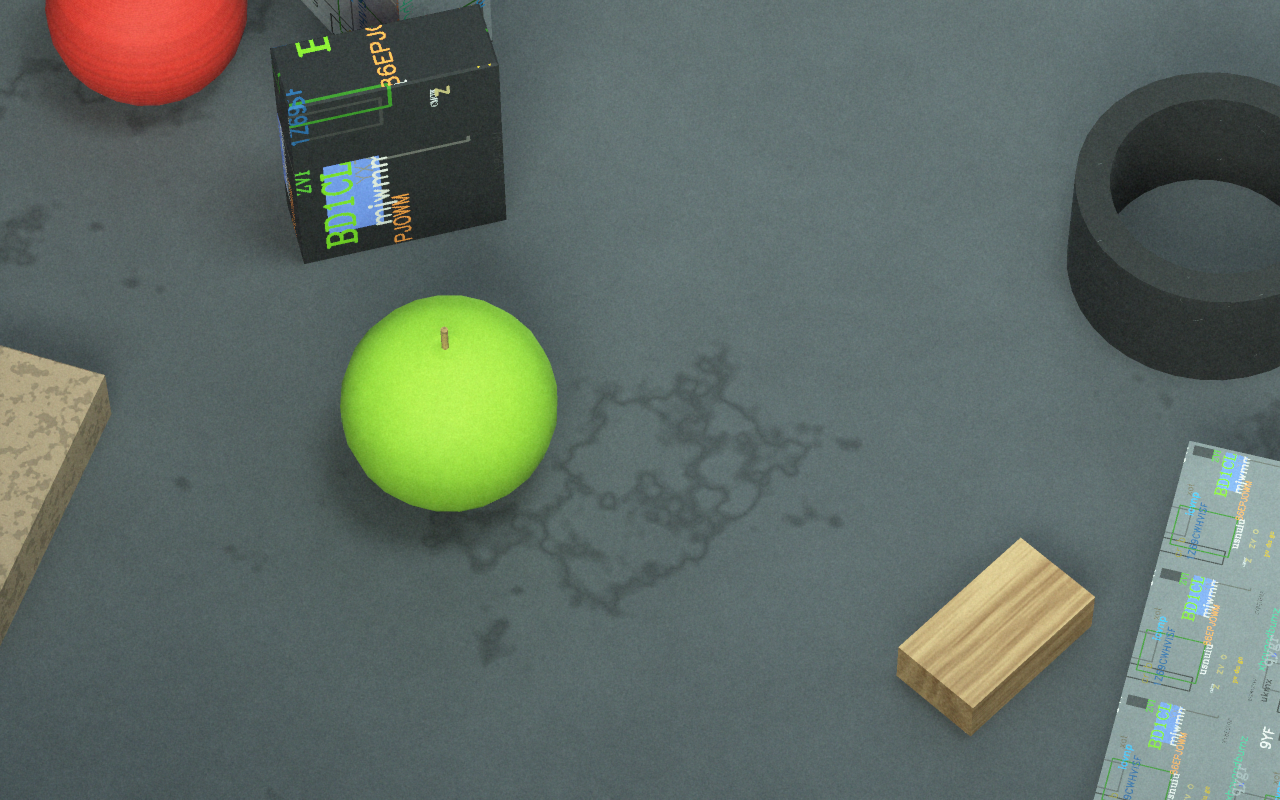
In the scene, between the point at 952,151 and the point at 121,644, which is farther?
the point at 952,151

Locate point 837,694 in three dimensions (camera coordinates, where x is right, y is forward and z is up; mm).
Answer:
(67, 1731, -100)

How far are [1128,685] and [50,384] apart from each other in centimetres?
38.8

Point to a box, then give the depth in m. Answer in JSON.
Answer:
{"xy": [390, 133], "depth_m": 1.782}

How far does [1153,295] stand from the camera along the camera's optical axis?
5.808 ft

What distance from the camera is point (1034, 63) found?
1.88m

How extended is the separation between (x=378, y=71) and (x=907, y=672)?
0.28 metres

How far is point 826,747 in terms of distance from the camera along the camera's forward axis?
1.72 metres

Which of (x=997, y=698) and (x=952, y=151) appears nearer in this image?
(x=997, y=698)

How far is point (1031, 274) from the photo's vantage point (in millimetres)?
1828

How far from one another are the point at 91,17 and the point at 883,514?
1.102 ft

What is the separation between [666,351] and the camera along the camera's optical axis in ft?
5.94

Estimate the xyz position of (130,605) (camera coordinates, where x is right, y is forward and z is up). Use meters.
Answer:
(-0.175, 1.753, -0.071)

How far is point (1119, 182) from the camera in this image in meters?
1.82

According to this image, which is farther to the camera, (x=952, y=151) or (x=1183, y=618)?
(x=952, y=151)

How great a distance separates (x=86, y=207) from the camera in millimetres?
1848

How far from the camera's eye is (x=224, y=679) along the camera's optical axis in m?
1.74

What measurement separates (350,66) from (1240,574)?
35.2cm
